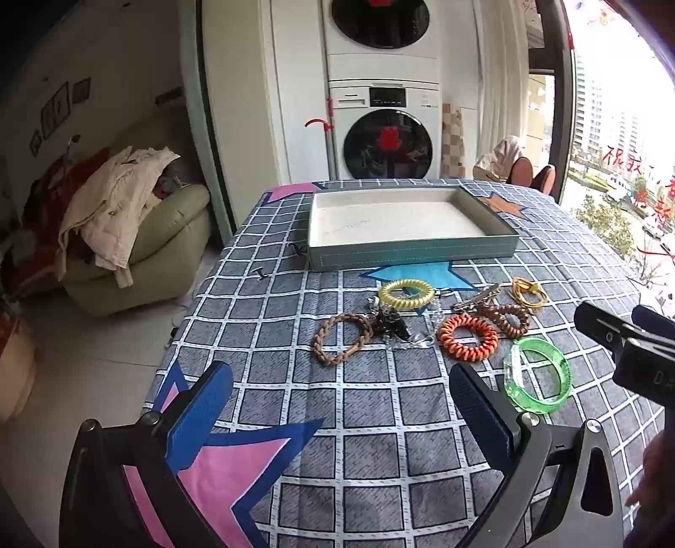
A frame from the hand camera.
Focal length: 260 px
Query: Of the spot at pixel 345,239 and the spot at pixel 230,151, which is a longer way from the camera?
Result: The spot at pixel 230,151
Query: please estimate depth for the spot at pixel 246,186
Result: 107.3 centimeters
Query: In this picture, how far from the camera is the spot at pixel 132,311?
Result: 107.9 centimeters
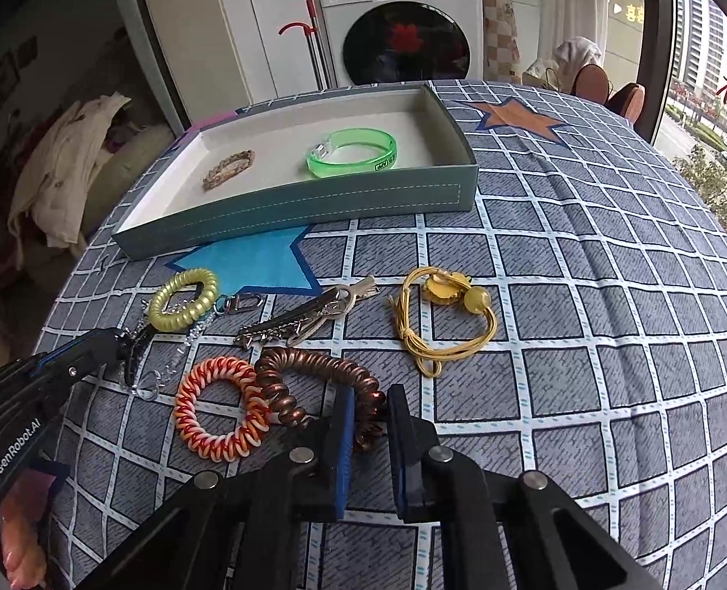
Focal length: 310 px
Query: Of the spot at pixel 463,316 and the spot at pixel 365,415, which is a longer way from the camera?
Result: The spot at pixel 463,316
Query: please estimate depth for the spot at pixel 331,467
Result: 7.1 centimeters
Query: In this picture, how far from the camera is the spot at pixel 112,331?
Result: 15.0 centimeters
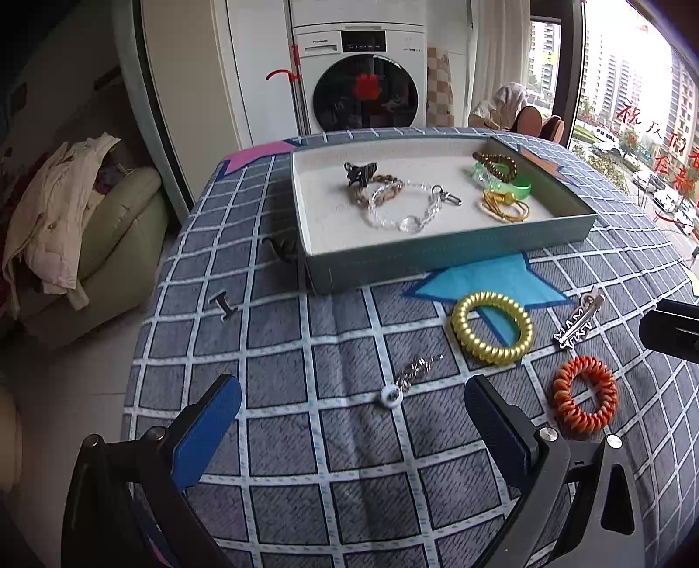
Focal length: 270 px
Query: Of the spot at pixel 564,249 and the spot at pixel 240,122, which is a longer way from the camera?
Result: The spot at pixel 240,122
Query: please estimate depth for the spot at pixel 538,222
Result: 16.8 centimeters
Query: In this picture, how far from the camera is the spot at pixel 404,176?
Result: 27.8 centimeters
